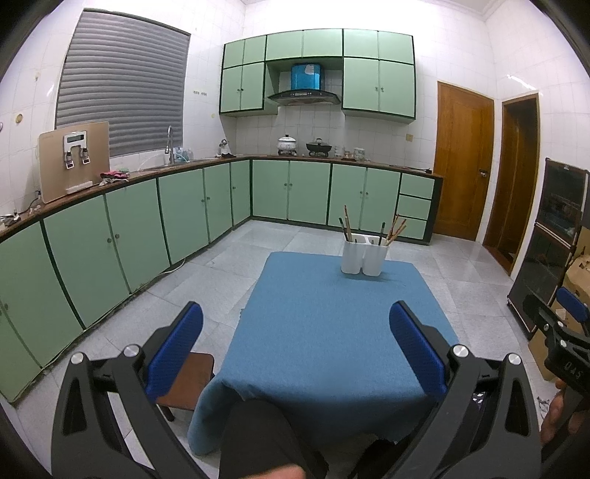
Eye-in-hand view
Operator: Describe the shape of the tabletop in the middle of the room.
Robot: The tabletop is rectangular.
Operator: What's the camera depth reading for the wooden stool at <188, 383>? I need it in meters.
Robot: Around 0.58 m.
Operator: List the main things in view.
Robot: In view are a cloth-covered table, a white utensil holder, green cabinets, a range hood, a white pot, a window blind, wooden doors, a brown stool and black gripper arms with blue pads.
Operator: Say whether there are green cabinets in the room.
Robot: Yes, there are.
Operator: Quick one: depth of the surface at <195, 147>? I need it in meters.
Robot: Its depth is about 2.27 m.
